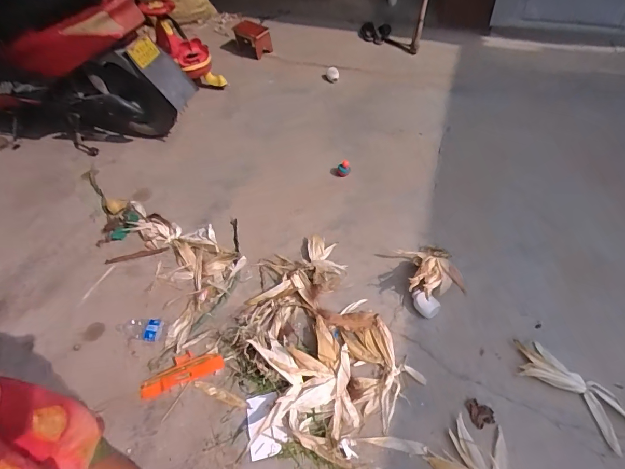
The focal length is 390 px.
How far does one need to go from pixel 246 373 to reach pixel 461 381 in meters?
0.750

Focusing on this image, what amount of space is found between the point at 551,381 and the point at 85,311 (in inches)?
71.35

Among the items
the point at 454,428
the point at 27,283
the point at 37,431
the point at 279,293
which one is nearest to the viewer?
the point at 37,431

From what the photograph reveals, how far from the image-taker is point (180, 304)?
1.624m

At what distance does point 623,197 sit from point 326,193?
1.341m

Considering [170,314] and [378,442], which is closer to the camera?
[378,442]

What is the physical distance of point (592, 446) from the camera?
1.167m

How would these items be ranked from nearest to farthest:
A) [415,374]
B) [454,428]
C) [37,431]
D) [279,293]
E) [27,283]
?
[37,431] < [454,428] < [415,374] < [279,293] < [27,283]

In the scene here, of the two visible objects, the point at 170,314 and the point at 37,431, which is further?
the point at 170,314

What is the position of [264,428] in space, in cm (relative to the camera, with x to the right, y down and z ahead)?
(-15.0, 61.9, 124.6)

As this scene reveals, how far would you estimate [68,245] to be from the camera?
6.323 ft

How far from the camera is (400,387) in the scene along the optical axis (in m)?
1.297

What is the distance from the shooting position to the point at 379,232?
1.735 metres

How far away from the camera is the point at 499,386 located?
126.8 cm

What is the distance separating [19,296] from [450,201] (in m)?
1.974

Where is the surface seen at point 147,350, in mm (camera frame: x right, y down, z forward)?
(-628, 447, 1525)

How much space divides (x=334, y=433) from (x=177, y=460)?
509 millimetres

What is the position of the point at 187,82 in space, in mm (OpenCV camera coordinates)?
(-700, -854, 2233)

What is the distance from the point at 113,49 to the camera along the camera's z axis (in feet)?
6.302

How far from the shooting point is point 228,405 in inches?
52.71

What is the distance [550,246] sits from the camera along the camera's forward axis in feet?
5.445

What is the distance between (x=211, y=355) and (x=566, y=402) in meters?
1.247

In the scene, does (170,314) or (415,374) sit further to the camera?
(170,314)
